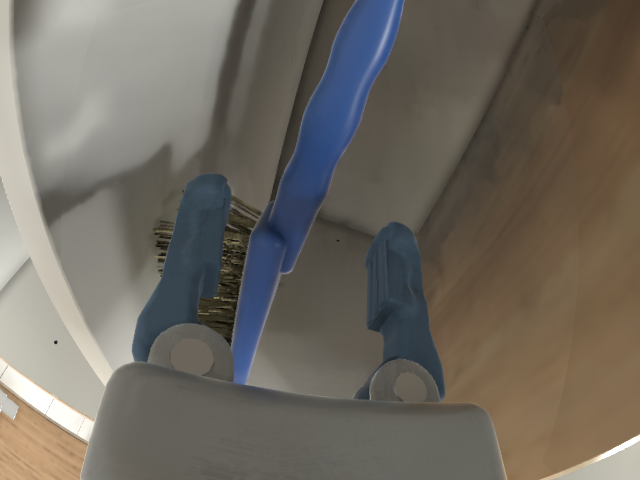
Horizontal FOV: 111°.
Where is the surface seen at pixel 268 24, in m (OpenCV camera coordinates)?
(-0.034, -0.141, 0.183)

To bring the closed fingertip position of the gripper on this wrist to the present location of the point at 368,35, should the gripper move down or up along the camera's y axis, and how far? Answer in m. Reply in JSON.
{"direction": "up", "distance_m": 0.061}

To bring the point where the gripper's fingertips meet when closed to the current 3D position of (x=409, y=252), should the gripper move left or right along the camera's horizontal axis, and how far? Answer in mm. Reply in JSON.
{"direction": "right", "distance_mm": 38}

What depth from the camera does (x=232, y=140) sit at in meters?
0.213

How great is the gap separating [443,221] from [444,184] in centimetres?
6.2

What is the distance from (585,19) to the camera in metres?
0.172

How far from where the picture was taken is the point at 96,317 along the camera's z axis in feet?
0.345

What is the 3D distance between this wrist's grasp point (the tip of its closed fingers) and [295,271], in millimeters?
296

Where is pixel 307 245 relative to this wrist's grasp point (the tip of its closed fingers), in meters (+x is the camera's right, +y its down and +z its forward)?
(-0.011, 0.014, 0.333)

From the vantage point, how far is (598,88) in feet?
0.529

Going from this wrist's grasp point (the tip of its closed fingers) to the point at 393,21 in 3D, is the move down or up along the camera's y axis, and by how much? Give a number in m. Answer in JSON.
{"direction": "up", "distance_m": 0.066}

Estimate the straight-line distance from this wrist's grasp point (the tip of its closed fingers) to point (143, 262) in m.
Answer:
0.079

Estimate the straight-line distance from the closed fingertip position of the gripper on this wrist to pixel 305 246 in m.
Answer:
0.331

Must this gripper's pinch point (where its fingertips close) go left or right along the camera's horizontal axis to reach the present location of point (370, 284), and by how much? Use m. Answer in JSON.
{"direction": "right", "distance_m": 0.024}

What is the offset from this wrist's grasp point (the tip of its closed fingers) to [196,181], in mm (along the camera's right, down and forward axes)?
(-34, -13, -21)

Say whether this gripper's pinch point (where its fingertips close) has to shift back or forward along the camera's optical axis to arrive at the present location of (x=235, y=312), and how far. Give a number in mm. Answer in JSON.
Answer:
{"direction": "forward", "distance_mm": 66}

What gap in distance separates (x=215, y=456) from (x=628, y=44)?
11.57 inches

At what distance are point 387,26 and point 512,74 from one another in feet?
1.030

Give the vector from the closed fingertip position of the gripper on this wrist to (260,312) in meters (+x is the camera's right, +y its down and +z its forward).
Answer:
(-0.026, 0.046, 0.052)

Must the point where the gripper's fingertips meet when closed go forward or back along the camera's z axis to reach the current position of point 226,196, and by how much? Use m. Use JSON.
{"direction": "back", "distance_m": 0.017}
